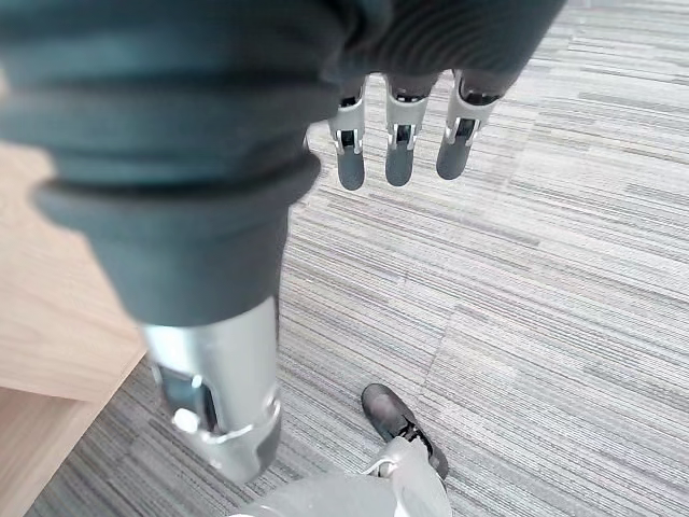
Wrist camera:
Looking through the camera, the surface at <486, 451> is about 55.0 cm away.
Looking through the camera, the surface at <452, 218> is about 75.2 cm away.
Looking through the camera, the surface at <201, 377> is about 6.5 cm away.
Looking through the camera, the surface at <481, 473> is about 53.9 cm away.
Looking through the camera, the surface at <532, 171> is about 76.1 cm away.
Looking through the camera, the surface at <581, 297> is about 62.4 cm away.
